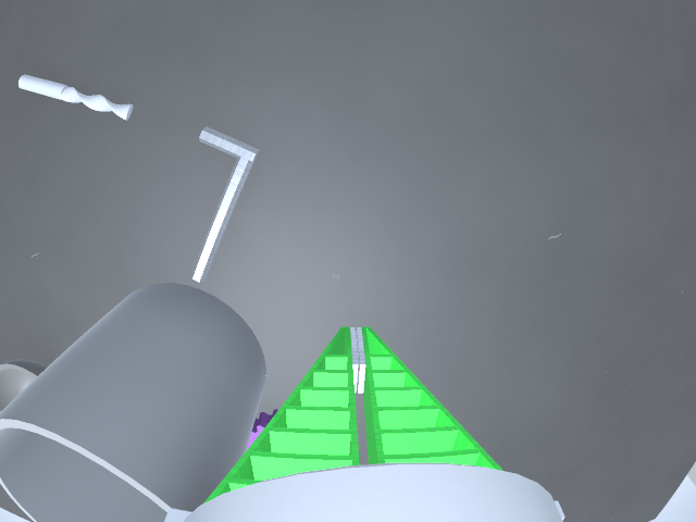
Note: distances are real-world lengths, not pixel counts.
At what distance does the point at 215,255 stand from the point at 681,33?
25.2 cm

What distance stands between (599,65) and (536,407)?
169 mm

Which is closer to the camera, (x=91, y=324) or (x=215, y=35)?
(x=215, y=35)

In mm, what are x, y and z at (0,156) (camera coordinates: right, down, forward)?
(-171, -53, 129)

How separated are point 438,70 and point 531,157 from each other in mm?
50

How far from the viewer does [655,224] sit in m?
0.148

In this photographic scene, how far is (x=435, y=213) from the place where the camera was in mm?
145

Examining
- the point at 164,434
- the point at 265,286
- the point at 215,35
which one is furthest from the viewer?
the point at 265,286

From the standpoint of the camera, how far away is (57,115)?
0.126 metres

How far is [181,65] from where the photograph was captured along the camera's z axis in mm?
124

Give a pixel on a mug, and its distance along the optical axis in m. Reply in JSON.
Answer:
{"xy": [134, 412], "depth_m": 0.083}

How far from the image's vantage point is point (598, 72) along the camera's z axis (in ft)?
0.413

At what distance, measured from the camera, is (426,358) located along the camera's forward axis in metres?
0.166

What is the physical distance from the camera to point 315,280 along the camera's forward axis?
0.501 feet

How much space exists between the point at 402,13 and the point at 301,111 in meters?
0.054

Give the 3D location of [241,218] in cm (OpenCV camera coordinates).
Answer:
(-4.1, -1.7, 14.4)

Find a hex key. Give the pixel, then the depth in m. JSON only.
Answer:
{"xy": [227, 196], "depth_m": 0.136}

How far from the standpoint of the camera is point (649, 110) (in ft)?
0.427

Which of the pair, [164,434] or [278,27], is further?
[278,27]
